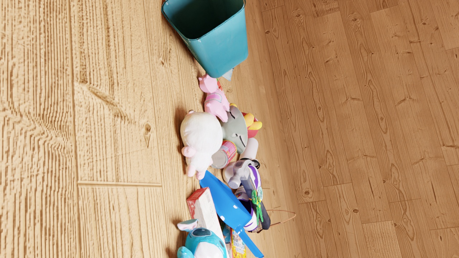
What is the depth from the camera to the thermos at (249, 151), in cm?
138.1
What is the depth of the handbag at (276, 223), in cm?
126.0
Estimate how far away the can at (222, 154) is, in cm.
106.1
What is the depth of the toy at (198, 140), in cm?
86.2
